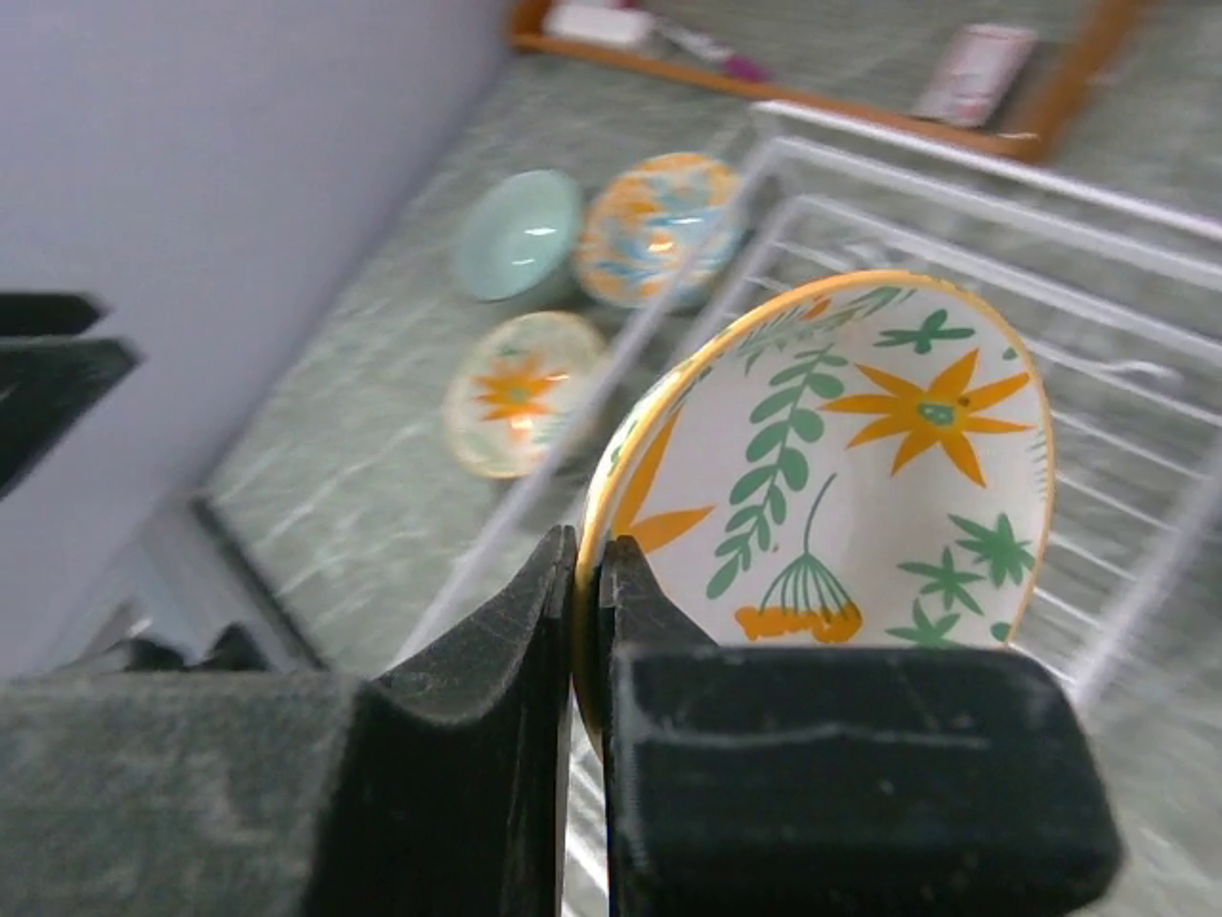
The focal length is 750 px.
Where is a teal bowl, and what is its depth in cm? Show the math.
Position in the image: (520, 230)
Endpoints: (512, 299), (524, 172)
Apparent size = √((524 − 512)² + (299 − 172)²) = 128 px
True size ≈ 9.6 cm
Depth = focal length × true size ÷ apparent size = 750 × 9.6 ÷ 128 = 56.2 cm
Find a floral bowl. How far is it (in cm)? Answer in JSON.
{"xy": [655, 211], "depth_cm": 54.3}
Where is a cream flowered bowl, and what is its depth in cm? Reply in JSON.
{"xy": [833, 482], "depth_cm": 18.4}
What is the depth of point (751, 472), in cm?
17.0
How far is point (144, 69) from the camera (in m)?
0.555
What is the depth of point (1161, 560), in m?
0.354
